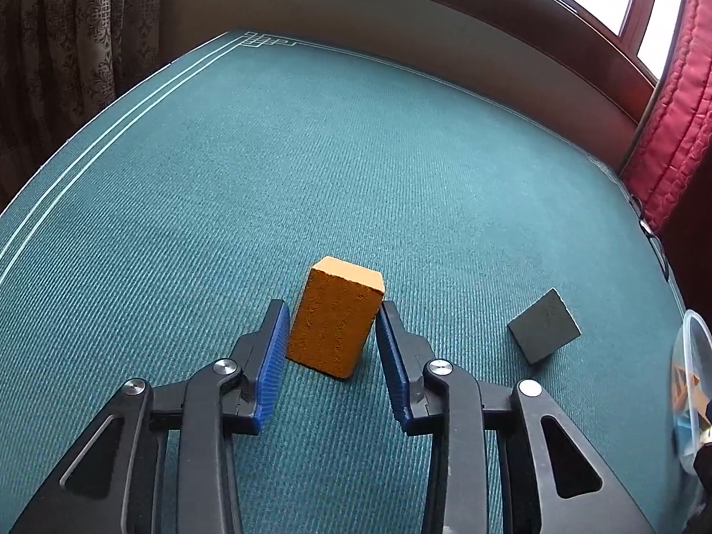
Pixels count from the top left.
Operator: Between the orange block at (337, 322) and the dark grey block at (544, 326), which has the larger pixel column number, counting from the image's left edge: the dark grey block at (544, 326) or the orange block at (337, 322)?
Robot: the dark grey block
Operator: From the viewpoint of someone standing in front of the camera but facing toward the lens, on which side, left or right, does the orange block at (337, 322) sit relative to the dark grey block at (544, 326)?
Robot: right
